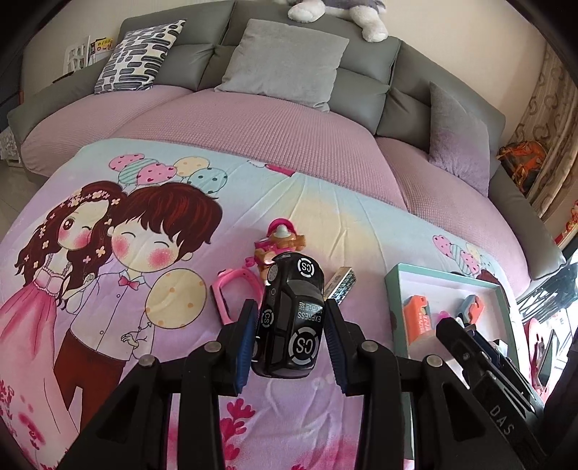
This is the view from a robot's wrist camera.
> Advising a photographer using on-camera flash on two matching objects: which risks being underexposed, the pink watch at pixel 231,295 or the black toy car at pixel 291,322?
The pink watch
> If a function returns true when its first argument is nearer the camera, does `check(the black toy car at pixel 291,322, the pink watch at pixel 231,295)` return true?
Yes
